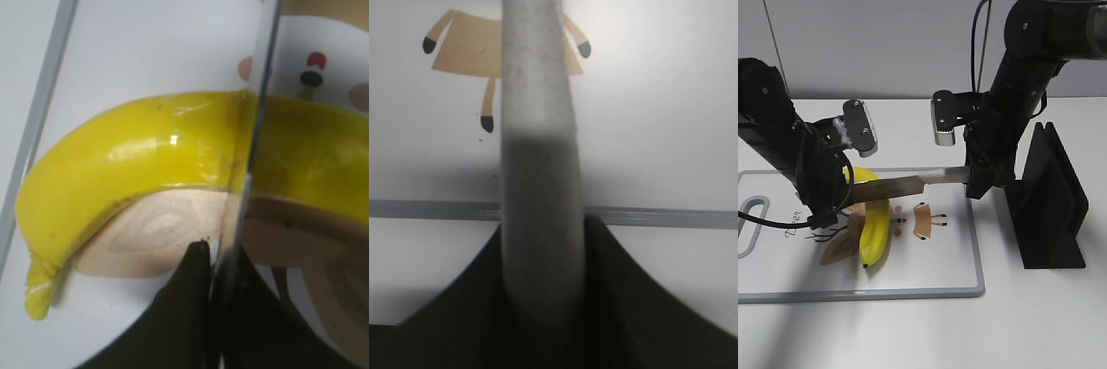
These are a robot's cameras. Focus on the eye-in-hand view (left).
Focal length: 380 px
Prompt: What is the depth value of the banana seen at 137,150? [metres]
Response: about 0.105 m

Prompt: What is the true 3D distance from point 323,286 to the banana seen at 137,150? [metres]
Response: about 0.078 m

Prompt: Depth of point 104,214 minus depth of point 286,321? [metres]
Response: about 0.047 m

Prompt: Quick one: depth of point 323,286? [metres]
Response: about 0.128 m

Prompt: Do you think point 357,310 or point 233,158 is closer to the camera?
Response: point 233,158

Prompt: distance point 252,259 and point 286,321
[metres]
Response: about 0.059 m

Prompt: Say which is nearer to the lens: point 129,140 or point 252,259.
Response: point 129,140

